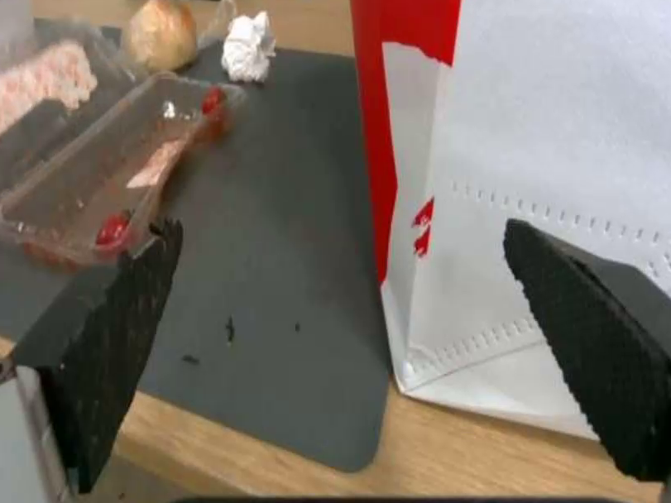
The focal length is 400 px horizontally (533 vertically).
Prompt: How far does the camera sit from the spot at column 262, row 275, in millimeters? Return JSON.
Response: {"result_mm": 276}

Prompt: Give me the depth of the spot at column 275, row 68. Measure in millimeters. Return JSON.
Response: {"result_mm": 485}

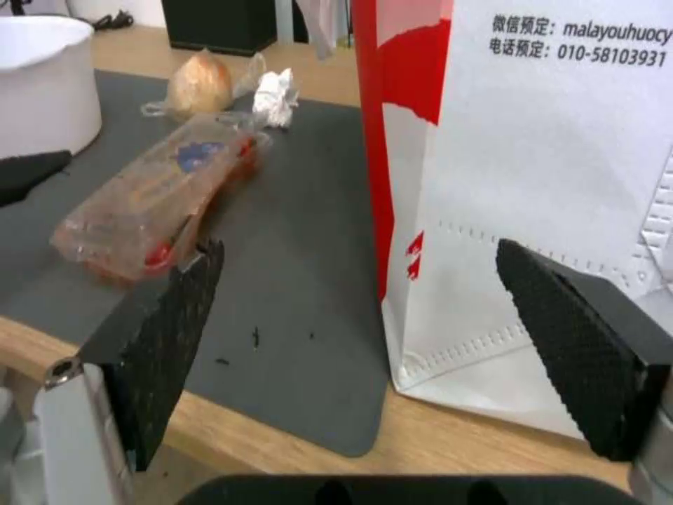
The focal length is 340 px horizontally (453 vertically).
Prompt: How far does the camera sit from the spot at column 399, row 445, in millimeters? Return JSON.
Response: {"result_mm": 203}

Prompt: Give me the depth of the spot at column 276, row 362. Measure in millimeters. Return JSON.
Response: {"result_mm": 241}

